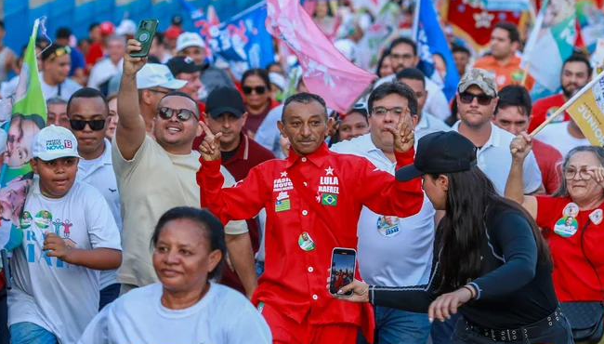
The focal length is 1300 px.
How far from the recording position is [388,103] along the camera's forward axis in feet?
23.6

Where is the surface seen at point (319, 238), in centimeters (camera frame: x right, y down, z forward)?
(8, 31, 614)

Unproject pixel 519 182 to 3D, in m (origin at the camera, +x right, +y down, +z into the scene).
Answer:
(1.12, 0.05, 6.61)

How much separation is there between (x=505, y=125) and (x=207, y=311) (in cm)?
420

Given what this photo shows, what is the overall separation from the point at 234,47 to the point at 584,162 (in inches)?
280

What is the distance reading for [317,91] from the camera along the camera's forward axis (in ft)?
27.3

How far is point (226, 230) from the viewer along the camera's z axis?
6.91m

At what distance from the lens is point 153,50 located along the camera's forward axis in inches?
652

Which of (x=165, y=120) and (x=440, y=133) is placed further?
(x=165, y=120)

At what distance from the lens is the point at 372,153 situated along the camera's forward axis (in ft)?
24.0

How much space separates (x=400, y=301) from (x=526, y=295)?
52 centimetres

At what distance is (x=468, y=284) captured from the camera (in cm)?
488

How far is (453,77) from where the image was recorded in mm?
12214

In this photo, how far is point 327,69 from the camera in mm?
8308

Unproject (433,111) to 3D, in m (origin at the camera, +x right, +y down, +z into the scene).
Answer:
(1.04, -0.48, 10.26)

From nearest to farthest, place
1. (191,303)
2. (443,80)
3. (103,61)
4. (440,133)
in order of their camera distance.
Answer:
(191,303)
(440,133)
(443,80)
(103,61)

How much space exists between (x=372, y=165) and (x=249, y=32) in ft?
23.3

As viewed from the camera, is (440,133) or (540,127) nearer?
(440,133)

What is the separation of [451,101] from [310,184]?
19.4ft

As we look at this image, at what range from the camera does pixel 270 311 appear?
20.0ft

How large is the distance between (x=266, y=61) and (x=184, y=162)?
6.37m

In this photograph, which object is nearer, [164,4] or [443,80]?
[443,80]

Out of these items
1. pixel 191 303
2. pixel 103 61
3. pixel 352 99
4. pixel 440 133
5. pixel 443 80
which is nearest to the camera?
pixel 191 303
